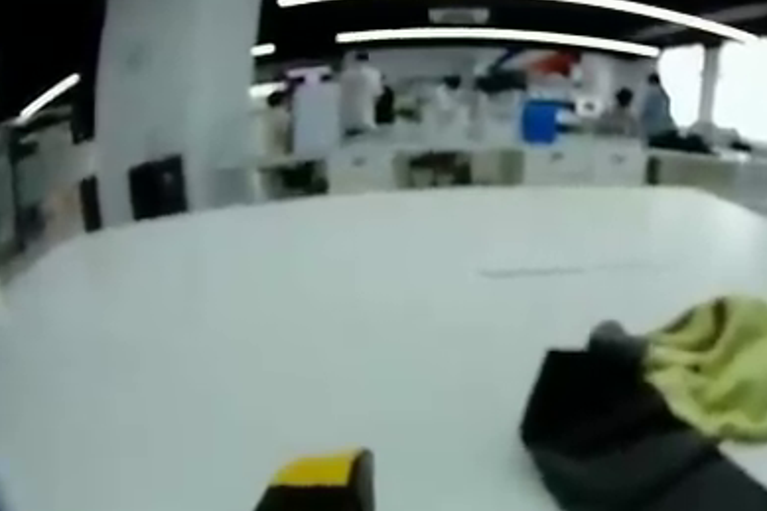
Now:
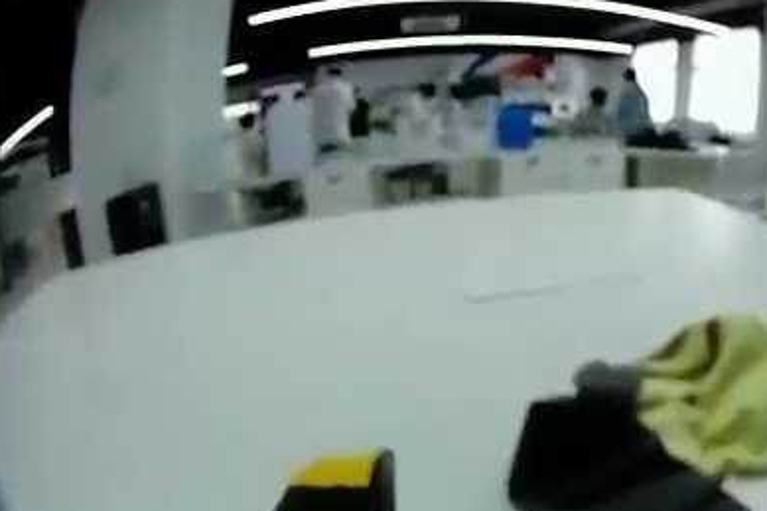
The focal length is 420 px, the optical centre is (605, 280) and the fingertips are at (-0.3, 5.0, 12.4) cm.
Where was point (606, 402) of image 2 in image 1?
[615, 358]
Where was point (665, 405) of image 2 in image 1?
[671, 369]
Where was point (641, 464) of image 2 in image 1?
[646, 421]
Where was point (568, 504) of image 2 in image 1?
[576, 450]
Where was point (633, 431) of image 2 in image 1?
[640, 388]
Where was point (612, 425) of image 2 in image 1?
[621, 381]
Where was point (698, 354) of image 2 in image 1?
[705, 329]
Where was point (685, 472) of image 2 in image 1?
[686, 431]
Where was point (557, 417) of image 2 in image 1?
[569, 365]
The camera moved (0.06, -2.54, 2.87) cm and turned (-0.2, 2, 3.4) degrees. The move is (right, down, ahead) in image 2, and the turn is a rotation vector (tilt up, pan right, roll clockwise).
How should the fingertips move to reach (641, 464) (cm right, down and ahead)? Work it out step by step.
Same point in image 1: (646, 421)
Lens distortion: too large to triangulate
Depth: about 25.5 cm
Right of the camera: about 2.4 cm
Down from the camera: about 12.1 cm
Offset = (right, down, depth) - fingertips = (2.4, 12.1, 25.5) - (-0.3, 5.0, 12.4) = (2.7, 7.1, 13.1) cm
Between the fingers? no
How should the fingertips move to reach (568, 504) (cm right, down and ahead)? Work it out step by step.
Same point in image 1: (576, 450)
Lens distortion: too large to triangulate
Depth: about 22.8 cm
Right of the camera: about -2.2 cm
Down from the camera: about 13.6 cm
Offset = (right, down, depth) - fingertips = (-2.2, 13.6, 22.8) - (-0.3, 5.0, 12.4) = (-1.9, 8.6, 10.4) cm
Between the fingers? no
